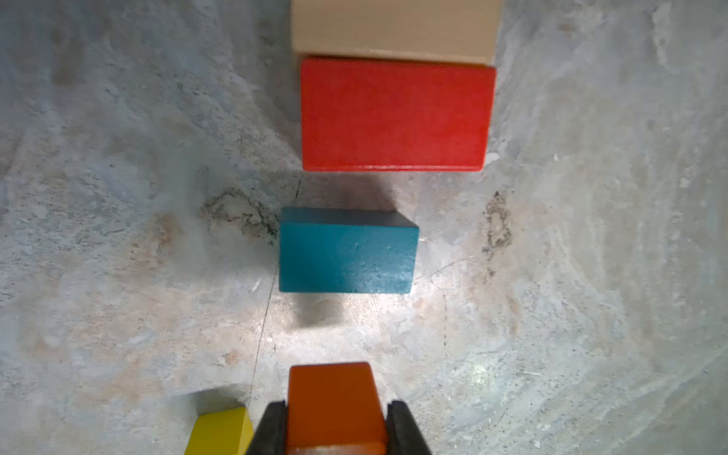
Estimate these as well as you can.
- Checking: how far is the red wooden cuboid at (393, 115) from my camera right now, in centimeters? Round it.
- 10 centimeters
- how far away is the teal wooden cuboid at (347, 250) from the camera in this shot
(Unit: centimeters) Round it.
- 11 centimeters
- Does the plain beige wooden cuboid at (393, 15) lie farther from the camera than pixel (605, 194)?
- no
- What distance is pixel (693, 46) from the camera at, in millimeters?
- 140 millimeters
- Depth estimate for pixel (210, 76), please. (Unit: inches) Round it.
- 4 inches
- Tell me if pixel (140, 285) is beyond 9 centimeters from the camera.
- yes
